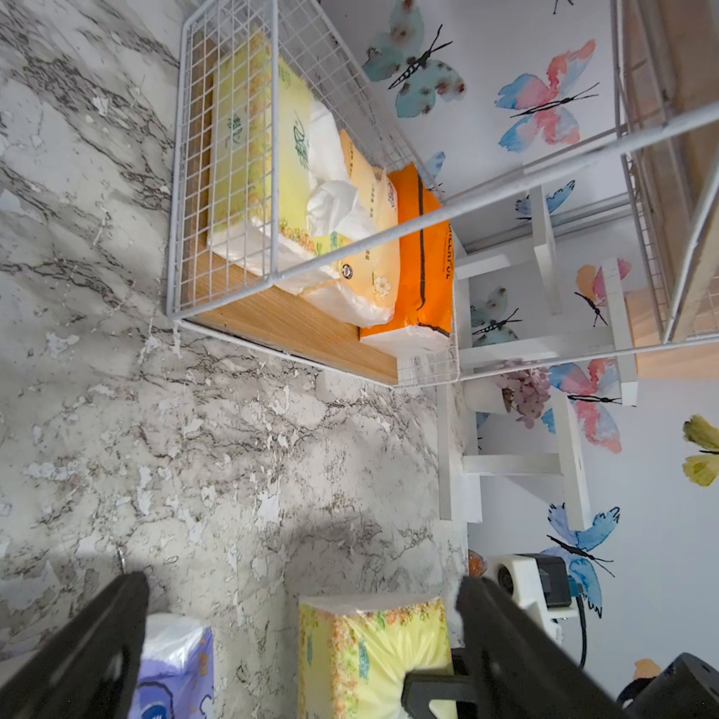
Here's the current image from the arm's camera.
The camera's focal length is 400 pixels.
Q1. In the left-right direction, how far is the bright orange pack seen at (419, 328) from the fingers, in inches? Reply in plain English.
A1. Measured sideways from the fingers, the position of the bright orange pack seen at (419, 328) is 4.2 in right.

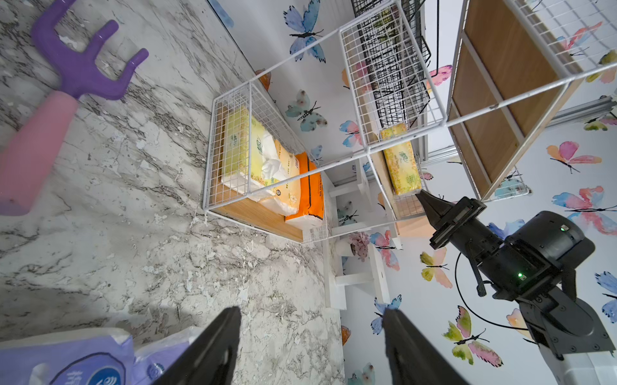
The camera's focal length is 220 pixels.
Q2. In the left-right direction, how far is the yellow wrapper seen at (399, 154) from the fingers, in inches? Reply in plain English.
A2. Measured sideways from the fingers, the position of the yellow wrapper seen at (399, 154) is 6.4 in right.

